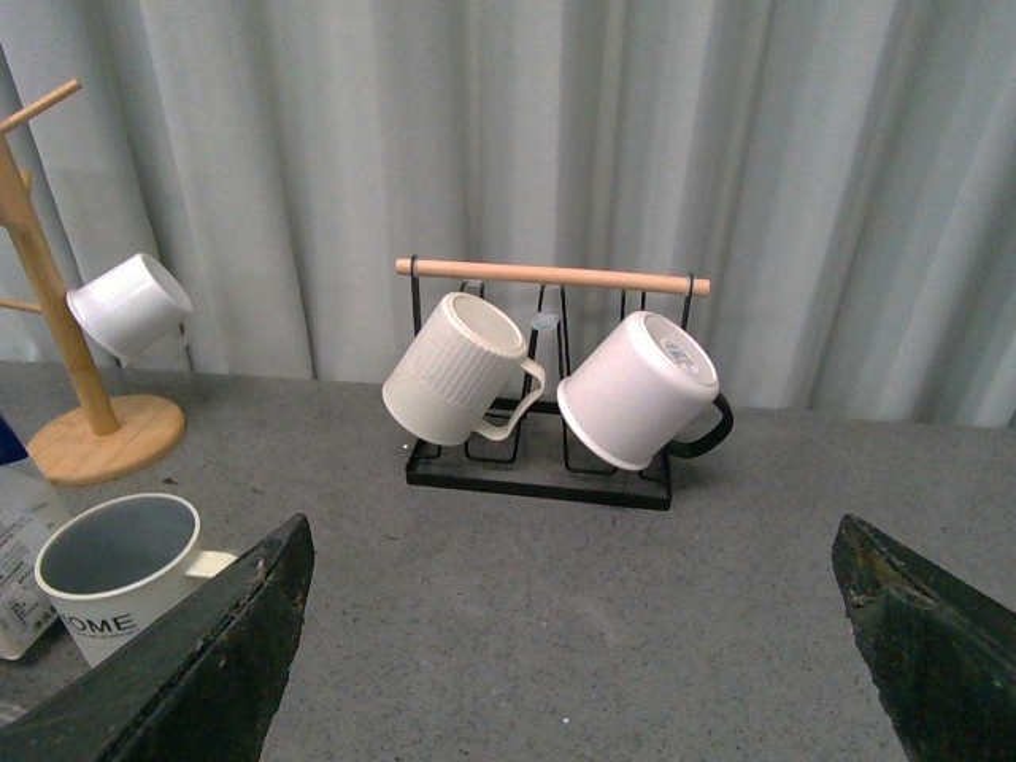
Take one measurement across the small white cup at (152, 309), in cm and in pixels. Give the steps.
Real size ≈ 8.4 cm
Opposite edges: (95, 342), (184, 291)
Size in the image = sqrt((184 - 95)^2 + (342 - 291)^2) = 103 px
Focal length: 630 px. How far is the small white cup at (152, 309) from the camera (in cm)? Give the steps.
Depth = focal length * real size / size in the image = 630 * 8.4 / 103 = 51.4 cm
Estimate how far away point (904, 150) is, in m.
0.57
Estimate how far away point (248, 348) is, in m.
0.69
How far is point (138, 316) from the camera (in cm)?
51.9
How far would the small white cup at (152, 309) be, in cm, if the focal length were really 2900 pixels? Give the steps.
Depth = focal length * real size / size in the image = 2900 * 8.4 / 103 = 236.5 cm
